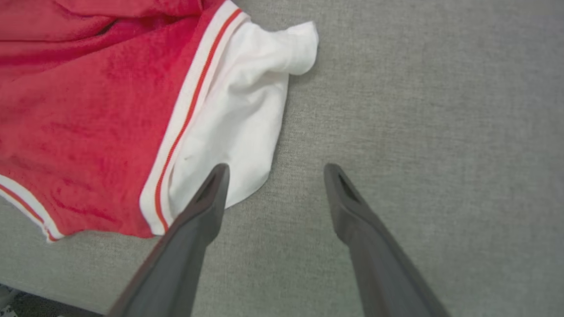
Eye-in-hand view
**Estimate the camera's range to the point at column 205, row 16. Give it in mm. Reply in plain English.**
In camera coordinates, the point at column 205, row 16 has a depth of 141 mm.

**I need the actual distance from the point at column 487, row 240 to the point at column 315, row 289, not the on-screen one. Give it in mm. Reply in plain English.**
The point at column 315, row 289 lies at a distance from the point at column 487, row 240 of about 105 mm.

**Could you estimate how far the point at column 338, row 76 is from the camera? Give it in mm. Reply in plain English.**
Along the camera's viewing axis, the point at column 338, row 76 is 153 mm out.

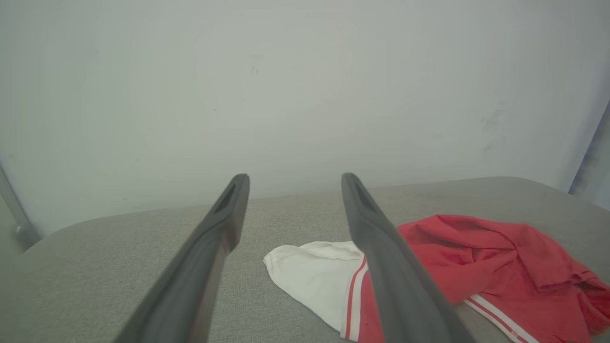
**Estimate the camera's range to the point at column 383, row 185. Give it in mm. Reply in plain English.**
In camera coordinates, the point at column 383, row 185 has a depth of 728 mm.

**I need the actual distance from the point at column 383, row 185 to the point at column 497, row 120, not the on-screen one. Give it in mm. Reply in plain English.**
The point at column 497, row 120 lies at a distance from the point at column 383, row 185 of about 422 mm.

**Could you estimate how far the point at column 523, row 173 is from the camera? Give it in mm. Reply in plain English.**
Along the camera's viewing axis, the point at column 523, row 173 is 818 mm out.

